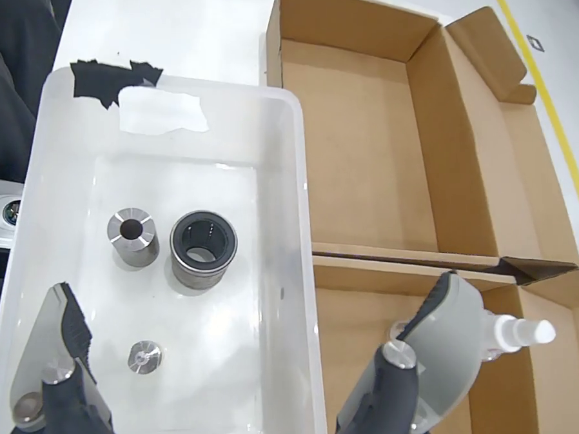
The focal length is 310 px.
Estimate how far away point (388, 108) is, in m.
0.393
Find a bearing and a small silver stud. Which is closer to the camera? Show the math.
Bearing: at (201, 249), depth ~ 30.3 cm
Small silver stud: at (144, 356), depth ~ 23.8 cm
Compare the depths: 23.8 < 30.3
Closer to the camera: small silver stud
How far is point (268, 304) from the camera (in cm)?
29.8
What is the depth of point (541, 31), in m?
1.760
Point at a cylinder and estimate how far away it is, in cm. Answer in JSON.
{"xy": [134, 236], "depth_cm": 26.3}
